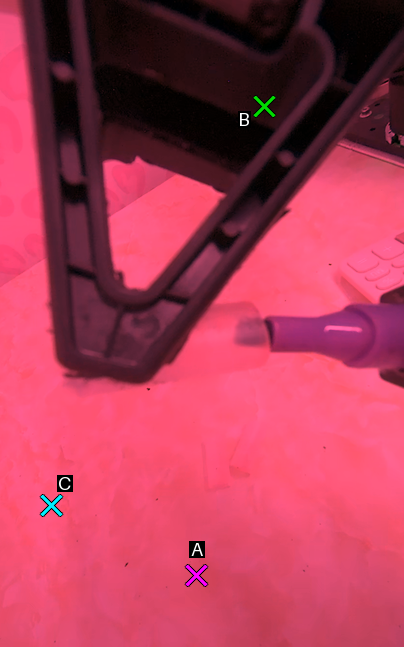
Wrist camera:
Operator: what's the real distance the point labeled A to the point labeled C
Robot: 139 mm
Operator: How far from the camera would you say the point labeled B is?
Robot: 69 mm
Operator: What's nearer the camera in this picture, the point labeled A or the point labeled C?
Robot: the point labeled A
